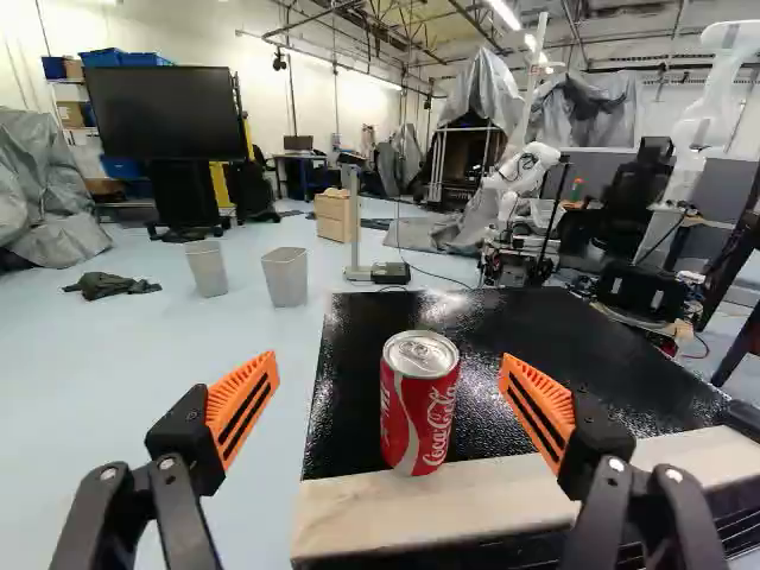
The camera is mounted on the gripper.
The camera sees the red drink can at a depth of 7.8 in.
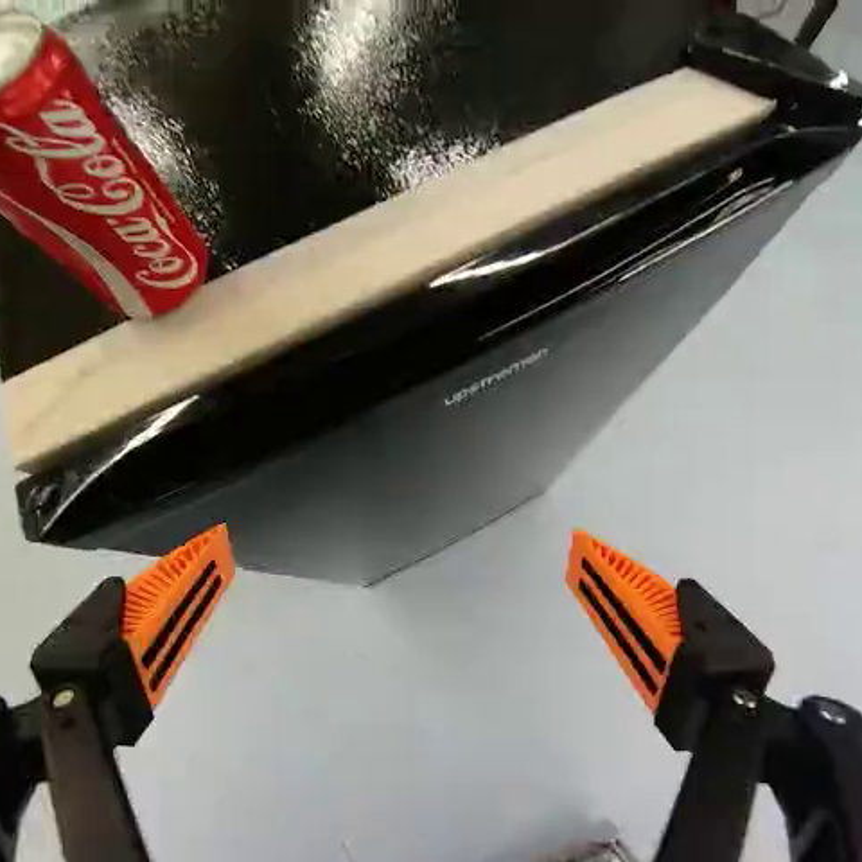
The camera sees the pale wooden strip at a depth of 8.9 in.
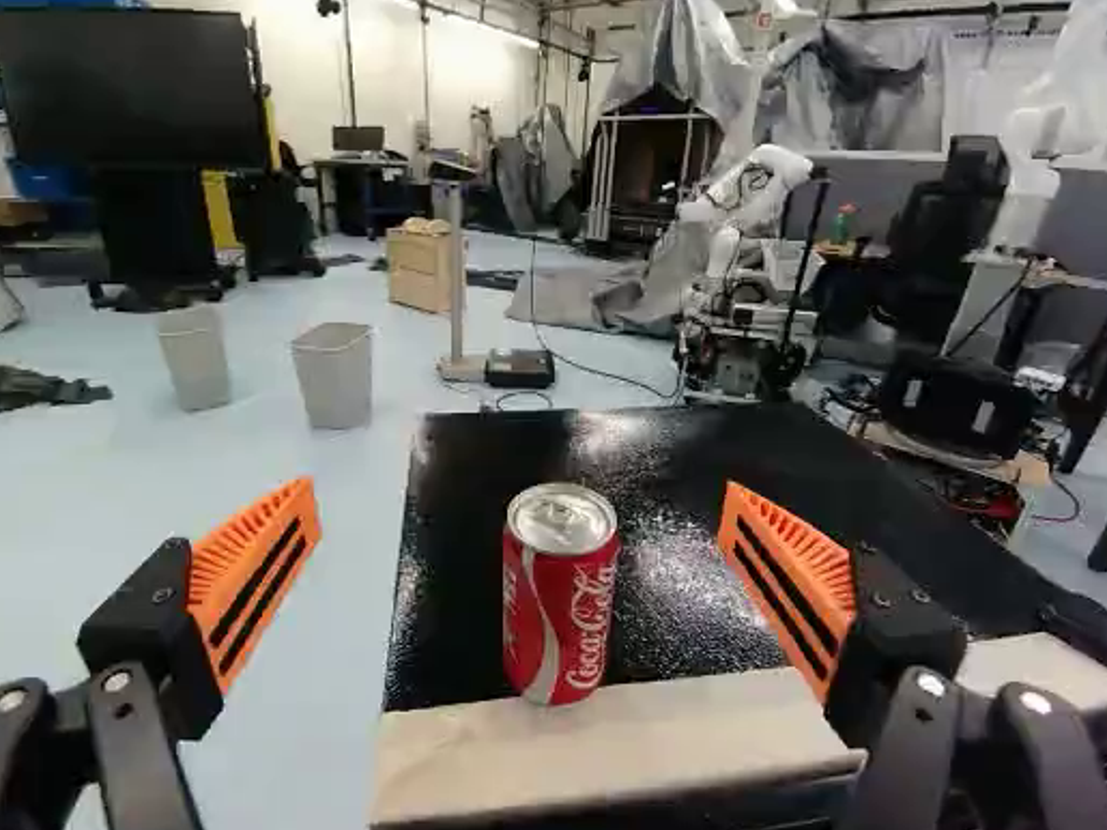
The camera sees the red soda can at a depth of 9.7 in.
